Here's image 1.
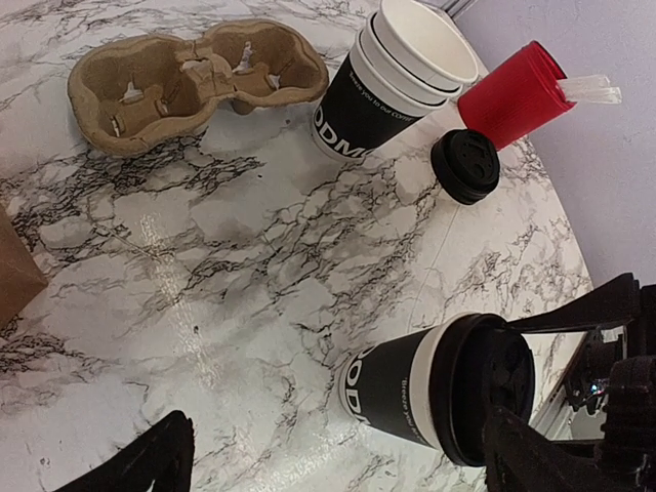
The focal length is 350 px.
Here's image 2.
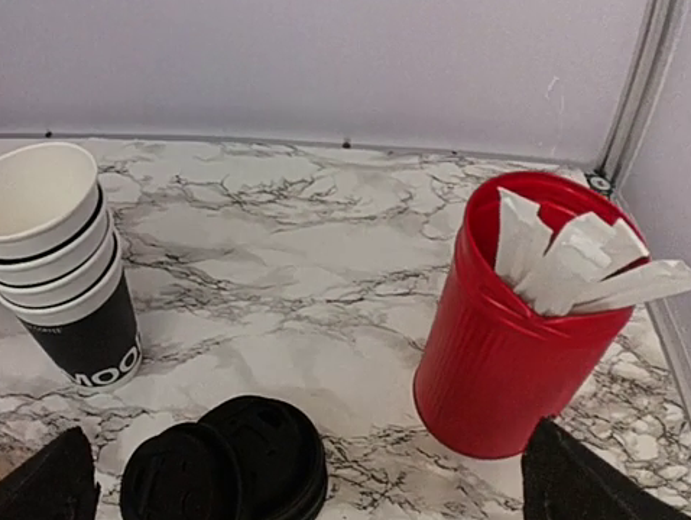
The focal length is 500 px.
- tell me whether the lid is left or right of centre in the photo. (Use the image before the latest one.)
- right
